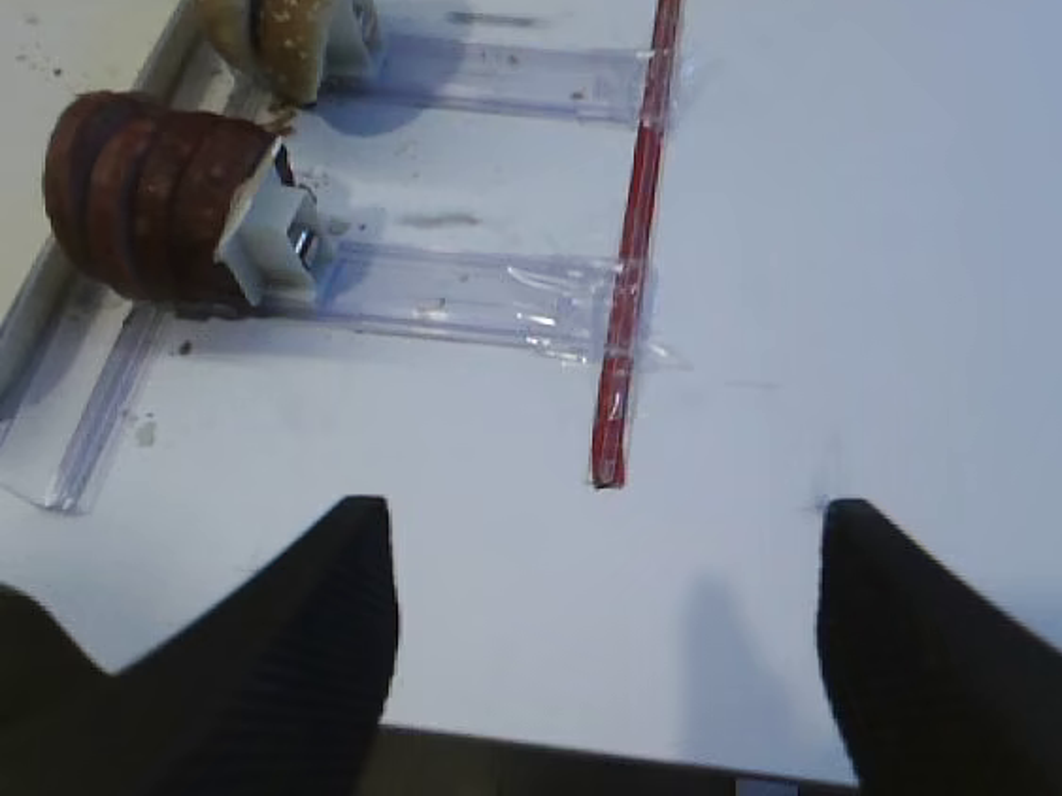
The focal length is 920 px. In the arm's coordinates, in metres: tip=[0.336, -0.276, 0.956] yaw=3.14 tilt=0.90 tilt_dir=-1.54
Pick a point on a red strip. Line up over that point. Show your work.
Red strip: at (651, 136)
Spot straight below the gripper: (629, 720)
Offset right in the image ≈ 0.011 m
Offset up in the image ≈ 0.215 m
Image right, in the arm's axes = (cos(yaw), sin(yaw)) = (cos(3.14), sin(3.14)) = (-1.000, 0.002)
Image up, in the arm's axes = (-sin(yaw), cos(yaw)) = (-0.002, -1.000)
Move = offset right × image right + offset up × image up = 0.011 × (-1.000, 0.002) + 0.215 × (-0.002, -1.000) = (-0.011, -0.215) m
New position = tip + move = (0.336, -0.276) + (-0.011, -0.215) = (0.325, -0.491) m
Length of the move = √((-0.011)² + (-0.215)²) = 0.215 m
Lined up already (within 0.02 m)? 0.215 ≥ 0.02, so no
